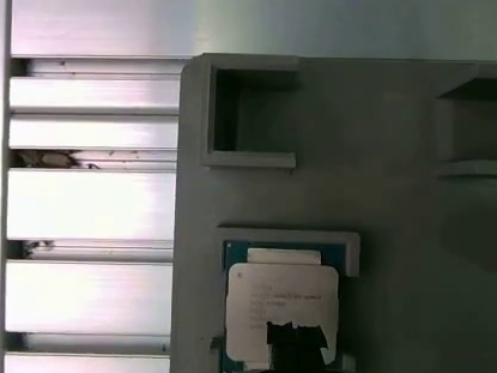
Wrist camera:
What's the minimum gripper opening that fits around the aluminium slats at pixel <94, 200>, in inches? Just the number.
1.2
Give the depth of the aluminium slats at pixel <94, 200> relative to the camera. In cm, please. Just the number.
20.4
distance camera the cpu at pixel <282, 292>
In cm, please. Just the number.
18.2
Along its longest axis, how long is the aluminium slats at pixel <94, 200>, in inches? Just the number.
2.9
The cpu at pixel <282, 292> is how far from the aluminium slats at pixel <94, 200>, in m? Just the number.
0.090
